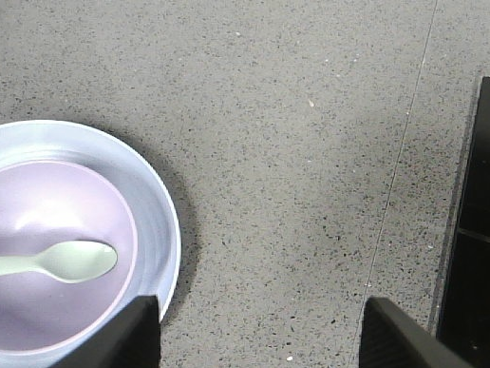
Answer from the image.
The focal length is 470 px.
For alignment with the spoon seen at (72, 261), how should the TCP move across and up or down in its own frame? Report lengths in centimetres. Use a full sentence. Move the gripper 14.2 centimetres to the left and 9.0 centimetres down.
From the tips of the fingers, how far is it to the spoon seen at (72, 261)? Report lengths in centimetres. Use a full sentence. From the fingertips, the distance to the spoon seen at (72, 261) comes to 27.5 centimetres.
